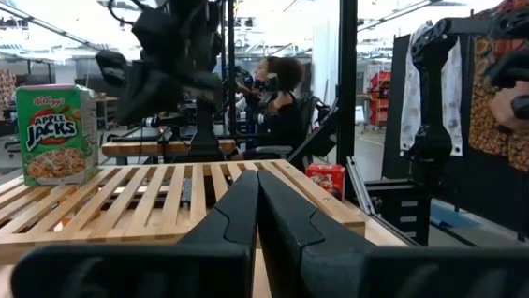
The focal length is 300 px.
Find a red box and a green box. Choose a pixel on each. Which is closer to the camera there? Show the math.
Red box: at (326, 174), depth ≈ 62.4 cm
Green box: at (55, 106), depth ≈ 37.5 cm
Comparison: 37.5 < 62.4
Answer: green box
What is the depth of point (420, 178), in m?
0.825
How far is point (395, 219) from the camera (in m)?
0.796
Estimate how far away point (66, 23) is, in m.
4.921
